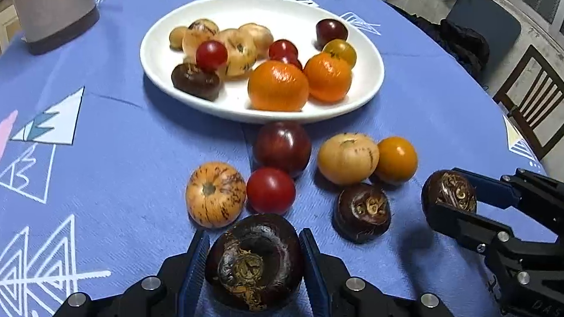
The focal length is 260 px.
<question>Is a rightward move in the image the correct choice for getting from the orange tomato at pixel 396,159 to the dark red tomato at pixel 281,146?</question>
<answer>No</answer>
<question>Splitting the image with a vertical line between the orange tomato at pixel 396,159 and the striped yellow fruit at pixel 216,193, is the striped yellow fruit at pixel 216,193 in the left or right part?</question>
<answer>Left</answer>
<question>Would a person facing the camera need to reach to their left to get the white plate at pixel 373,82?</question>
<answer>Yes</answer>
